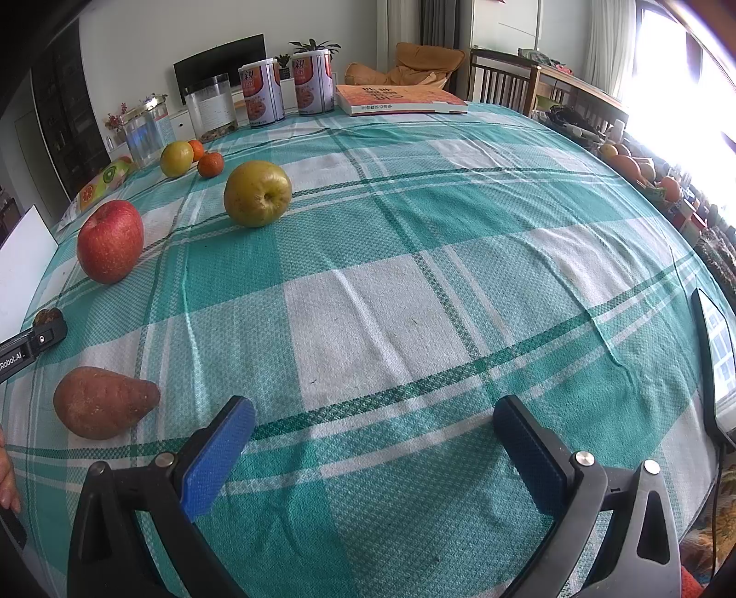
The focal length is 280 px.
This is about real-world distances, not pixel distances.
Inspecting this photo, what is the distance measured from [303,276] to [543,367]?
13.6cm

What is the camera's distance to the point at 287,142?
11.65 inches

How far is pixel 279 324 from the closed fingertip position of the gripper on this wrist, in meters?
0.058

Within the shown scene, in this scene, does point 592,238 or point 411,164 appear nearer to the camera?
point 592,238

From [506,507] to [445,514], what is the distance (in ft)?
0.084

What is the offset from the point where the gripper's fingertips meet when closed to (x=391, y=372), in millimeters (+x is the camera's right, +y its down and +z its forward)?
(7, -12, -10)

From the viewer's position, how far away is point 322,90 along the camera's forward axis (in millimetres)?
349

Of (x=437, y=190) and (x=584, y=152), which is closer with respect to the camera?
(x=437, y=190)

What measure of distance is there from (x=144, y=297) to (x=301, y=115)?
1.322ft

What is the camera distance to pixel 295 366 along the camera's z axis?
0.123 m

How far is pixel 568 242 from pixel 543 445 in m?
0.173

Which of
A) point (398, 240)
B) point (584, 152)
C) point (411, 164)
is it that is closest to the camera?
point (398, 240)

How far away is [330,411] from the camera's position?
0.361 ft

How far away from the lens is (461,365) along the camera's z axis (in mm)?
121

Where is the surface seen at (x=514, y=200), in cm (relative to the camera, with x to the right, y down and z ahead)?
(12.1, -9.9, 20.5)

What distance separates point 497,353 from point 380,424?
6.4cm

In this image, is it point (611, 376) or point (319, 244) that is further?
point (319, 244)

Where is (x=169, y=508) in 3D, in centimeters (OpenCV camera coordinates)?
(-4.8, 4.5, 4.2)

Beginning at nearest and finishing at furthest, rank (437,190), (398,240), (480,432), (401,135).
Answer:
(480,432) < (398,240) < (437,190) < (401,135)

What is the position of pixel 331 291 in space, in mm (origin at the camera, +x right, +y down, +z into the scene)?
(-22, -13, 148)

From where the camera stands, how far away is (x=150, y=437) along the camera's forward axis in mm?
97

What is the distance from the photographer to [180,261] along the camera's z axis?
16.9 centimetres

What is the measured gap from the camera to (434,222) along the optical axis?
18.3 cm

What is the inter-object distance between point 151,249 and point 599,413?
32.9 centimetres

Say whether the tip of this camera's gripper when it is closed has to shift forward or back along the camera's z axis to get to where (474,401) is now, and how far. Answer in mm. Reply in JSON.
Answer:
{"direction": "back", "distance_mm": 18}

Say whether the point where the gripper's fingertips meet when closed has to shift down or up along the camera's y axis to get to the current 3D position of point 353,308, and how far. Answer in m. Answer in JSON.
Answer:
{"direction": "up", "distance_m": 0.040}

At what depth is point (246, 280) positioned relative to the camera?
0.156 metres
